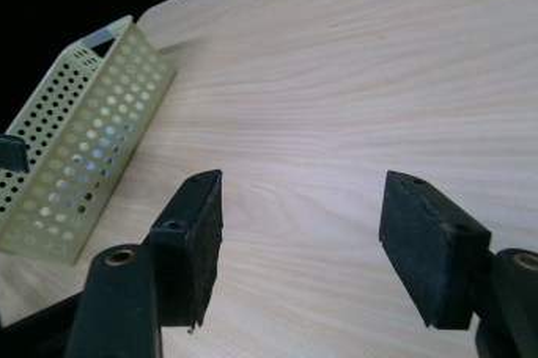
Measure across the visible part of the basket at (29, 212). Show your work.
Actual span ≈ 26.5 cm
Opposite edges: (2, 252), (144, 40)
Span in the image = √((144 − 2)² + (252 − 40)²) = 255 px
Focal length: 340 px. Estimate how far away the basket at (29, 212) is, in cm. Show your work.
Depth = focal length × actual span ÷ span in the image = 340 × 26.5 ÷ 255 = 35.3 cm
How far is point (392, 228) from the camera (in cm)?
9.5
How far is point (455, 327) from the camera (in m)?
0.073
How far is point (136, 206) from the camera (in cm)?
34.8
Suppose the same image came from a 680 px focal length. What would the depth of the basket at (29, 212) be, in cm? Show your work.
Depth = focal length × actual span ÷ span in the image = 680 × 26.5 ÷ 255 = 70.7 cm
